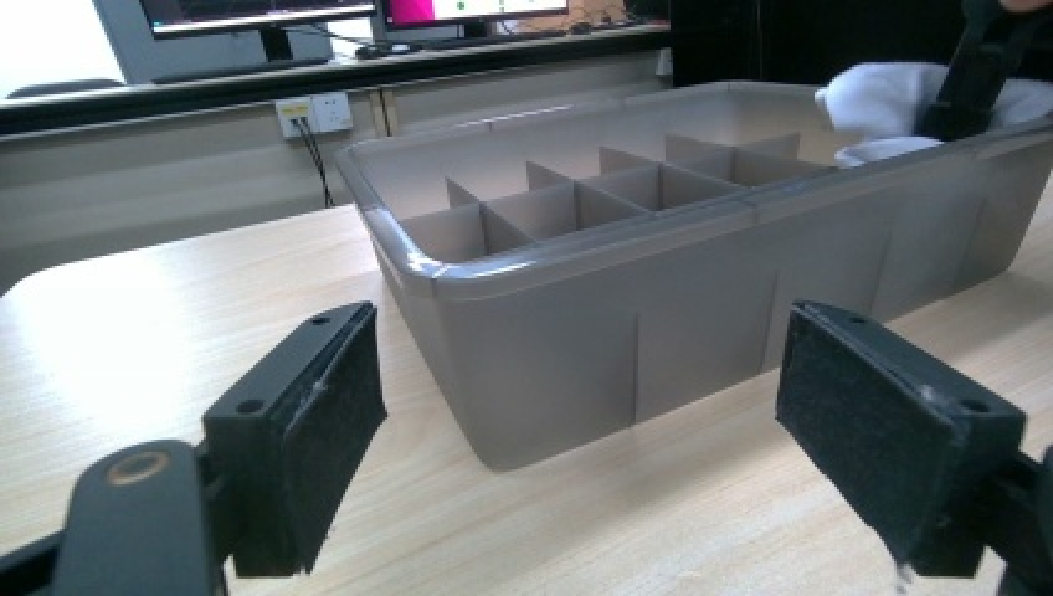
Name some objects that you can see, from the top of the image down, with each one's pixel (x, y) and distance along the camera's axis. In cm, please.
white power outlet: [331, 110]; 127.2 cm
white power outlet: [289, 110]; 123.9 cm
gray plastic storage box: [569, 276]; 15.3 cm

